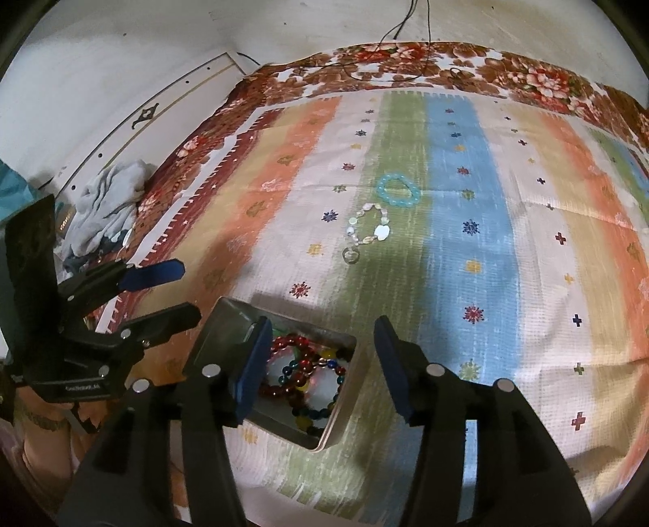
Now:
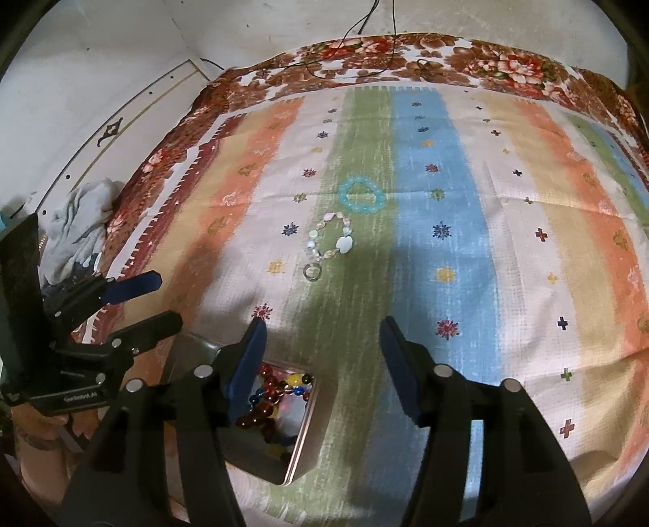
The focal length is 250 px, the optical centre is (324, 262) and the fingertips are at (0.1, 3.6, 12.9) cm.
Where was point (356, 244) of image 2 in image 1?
[392, 233]
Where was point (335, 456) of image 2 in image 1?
[361, 431]
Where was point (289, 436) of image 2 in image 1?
[317, 410]
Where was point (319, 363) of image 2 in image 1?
[354, 339]
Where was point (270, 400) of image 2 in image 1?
[304, 370]
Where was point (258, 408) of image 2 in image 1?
[290, 379]
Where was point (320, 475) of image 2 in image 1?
[344, 450]
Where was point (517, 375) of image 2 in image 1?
[533, 365]
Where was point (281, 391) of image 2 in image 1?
[315, 364]
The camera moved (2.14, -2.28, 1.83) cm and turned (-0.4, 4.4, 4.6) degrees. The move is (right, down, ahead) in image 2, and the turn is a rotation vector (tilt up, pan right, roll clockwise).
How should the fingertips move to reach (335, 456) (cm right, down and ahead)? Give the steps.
In image 1: (361, 431)
Lens distortion: too large to triangulate
Estimated depth ≈ 17.0 cm
Right of the camera ≈ 0.9 cm
Down from the camera ≈ 17.1 cm
From the fingertips = (right, down, depth) - fingertips = (0.9, 17.1, 17.0) - (0.1, 3.6, 12.9) = (0.8, 13.5, 4.1) cm
Between the fingers? no
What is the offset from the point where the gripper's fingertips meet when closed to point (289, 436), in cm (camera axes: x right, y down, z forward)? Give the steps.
In image 1: (317, 410)
Lens distortion: too large to triangulate
Estimated depth ≈ 18.8 cm
Right of the camera ≈ -3.2 cm
Down from the camera ≈ 16.1 cm
From the fingertips = (right, down, depth) - fingertips = (-3.2, 16.1, 18.8) - (0.1, 3.6, 12.9) = (-3.3, 12.5, 5.9) cm
Between the fingers? no
